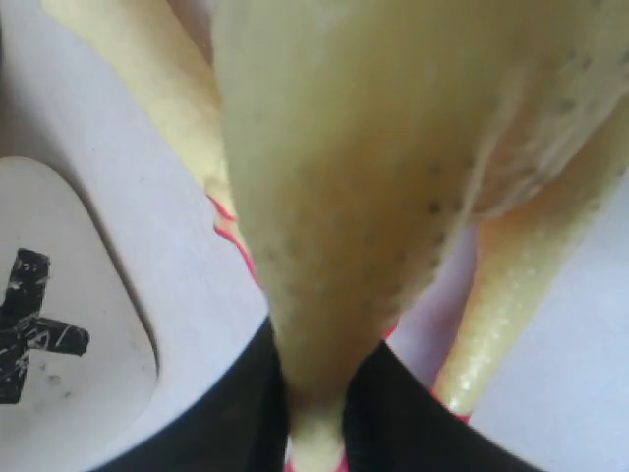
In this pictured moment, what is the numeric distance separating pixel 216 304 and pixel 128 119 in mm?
91

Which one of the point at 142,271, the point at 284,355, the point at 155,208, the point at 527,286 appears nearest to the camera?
the point at 284,355

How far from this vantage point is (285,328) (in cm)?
7.9

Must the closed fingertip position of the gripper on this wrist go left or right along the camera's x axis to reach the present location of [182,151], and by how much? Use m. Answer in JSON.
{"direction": "left", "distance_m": 0.044}

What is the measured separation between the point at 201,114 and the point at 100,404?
161 millimetres

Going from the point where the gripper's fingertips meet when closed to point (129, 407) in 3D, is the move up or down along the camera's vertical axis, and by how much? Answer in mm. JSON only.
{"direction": "down", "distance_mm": 68}

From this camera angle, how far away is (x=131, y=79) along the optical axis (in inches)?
6.19

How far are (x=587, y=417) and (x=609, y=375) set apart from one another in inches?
0.66

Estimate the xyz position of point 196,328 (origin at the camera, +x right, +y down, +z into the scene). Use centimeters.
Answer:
(-5.8, 5.6, 23.8)

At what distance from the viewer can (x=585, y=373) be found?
0.448ft

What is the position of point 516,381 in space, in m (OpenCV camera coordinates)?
(0.062, 0.051, 0.149)

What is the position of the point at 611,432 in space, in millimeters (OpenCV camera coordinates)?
(84, 62, 138)

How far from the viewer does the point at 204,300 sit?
227 millimetres

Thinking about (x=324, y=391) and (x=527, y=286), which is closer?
(x=324, y=391)

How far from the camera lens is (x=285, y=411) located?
96 mm

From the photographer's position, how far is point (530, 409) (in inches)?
5.90

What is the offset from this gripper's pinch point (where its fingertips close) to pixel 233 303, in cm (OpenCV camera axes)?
(-3.7, 0.8, 9.6)

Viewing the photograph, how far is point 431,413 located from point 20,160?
0.815ft

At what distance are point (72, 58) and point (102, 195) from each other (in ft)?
0.215

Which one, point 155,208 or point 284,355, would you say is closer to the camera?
point 284,355

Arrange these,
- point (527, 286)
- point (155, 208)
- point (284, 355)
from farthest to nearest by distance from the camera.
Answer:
point (155, 208) > point (527, 286) > point (284, 355)

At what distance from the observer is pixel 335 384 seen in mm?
88

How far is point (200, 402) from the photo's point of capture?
0.251 feet

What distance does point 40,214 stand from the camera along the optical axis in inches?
9.07

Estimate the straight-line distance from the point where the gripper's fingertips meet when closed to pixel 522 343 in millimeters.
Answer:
65

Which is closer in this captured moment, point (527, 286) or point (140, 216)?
point (527, 286)

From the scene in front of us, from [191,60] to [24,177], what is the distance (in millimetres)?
133
